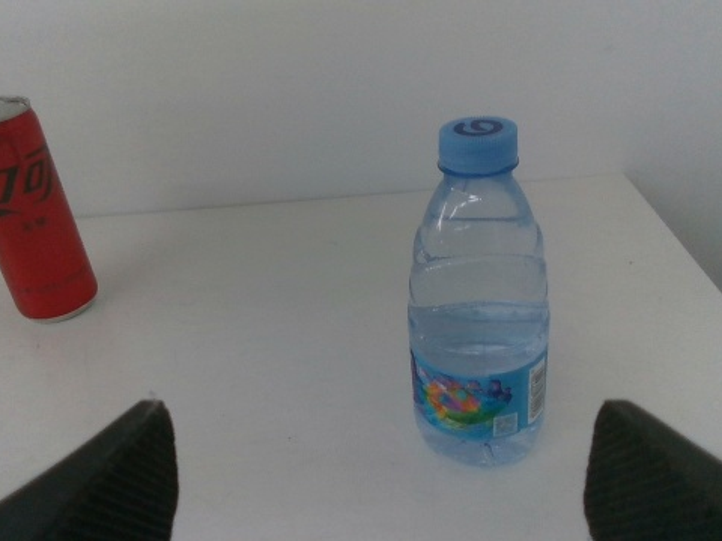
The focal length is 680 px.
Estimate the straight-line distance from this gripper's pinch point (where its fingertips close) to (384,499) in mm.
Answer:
220

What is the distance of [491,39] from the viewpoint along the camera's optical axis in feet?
1.858

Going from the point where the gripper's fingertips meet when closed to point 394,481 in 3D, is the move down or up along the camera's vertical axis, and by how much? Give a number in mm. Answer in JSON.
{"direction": "down", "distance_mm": 72}

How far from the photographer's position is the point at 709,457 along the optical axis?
0.095 metres

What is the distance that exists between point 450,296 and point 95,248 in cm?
39.8

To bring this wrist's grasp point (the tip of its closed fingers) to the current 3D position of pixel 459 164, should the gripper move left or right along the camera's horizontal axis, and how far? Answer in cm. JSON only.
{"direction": "right", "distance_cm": 3.3}

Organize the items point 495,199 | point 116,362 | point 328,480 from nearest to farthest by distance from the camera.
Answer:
1. point 495,199
2. point 328,480
3. point 116,362

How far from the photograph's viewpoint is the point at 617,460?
0.107 meters

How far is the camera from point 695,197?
637 millimetres

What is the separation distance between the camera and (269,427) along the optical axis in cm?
37.3

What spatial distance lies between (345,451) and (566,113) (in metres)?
0.385

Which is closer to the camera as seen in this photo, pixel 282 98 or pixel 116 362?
pixel 116 362

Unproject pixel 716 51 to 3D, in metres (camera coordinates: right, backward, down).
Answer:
(0.292, -0.568, -0.180)

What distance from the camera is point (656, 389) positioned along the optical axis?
1.217 ft

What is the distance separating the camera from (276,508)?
0.325 meters

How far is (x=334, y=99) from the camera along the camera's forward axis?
0.596 metres

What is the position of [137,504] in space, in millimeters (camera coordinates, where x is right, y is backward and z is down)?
(-33, -99, 34)

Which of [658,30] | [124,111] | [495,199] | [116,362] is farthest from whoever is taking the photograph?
[124,111]

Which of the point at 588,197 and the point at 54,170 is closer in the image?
the point at 54,170

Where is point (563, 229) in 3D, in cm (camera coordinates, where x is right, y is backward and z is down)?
(16.0, -54.5, -3.3)

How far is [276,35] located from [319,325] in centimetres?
26.2

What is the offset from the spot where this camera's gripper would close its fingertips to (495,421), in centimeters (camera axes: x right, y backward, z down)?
(5.7, -19.0, 3.7)

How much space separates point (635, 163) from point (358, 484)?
430 mm

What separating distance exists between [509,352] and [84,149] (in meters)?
0.480

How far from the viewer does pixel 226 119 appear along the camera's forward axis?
0.606m

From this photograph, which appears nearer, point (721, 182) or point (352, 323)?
point (352, 323)

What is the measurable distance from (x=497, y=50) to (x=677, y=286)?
0.244 meters
